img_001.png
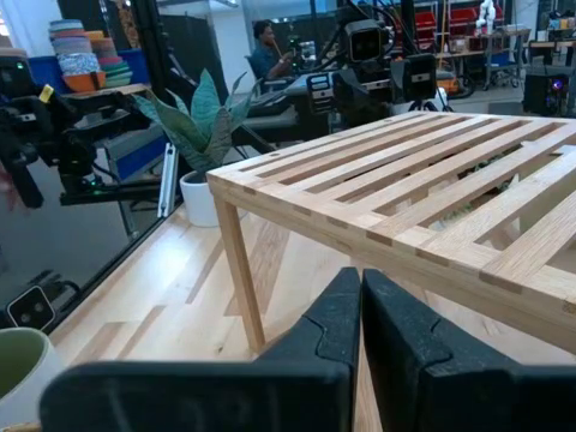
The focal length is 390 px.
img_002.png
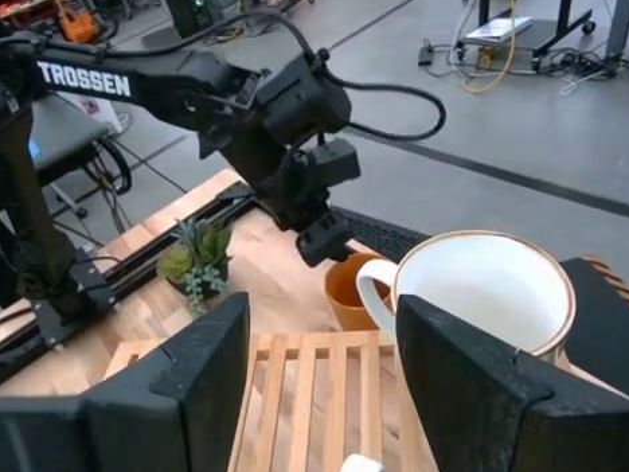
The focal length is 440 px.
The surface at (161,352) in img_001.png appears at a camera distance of thirty-nine centimetres.
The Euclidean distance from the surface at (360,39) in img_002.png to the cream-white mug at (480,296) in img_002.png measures three hundred seventy-three centimetres.
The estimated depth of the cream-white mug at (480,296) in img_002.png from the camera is twenty-five centimetres.
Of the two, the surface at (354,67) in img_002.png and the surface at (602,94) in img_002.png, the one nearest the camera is the surface at (602,94) in img_002.png.
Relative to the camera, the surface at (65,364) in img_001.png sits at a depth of thirty-nine centimetres.
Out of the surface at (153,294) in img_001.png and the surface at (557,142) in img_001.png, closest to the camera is the surface at (557,142) in img_001.png.
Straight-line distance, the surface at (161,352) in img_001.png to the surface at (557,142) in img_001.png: thirty-eight centimetres.
